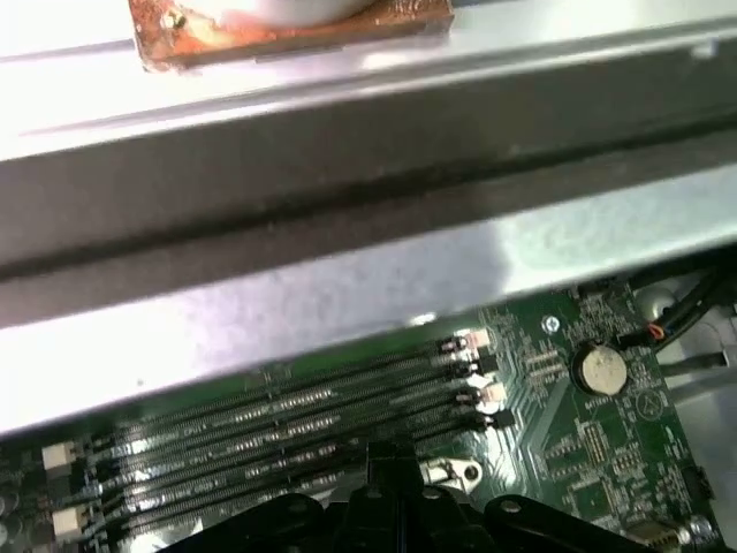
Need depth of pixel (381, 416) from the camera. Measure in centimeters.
17.5 centimetres
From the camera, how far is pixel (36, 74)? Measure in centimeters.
20.8 centimetres
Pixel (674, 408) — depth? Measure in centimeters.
19.5 centimetres
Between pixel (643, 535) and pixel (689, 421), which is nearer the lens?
pixel (643, 535)
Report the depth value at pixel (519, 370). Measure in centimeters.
18.9 centimetres
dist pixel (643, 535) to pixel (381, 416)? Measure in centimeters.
11.1 centimetres
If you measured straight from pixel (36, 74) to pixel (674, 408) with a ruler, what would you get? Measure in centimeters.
32.3 centimetres
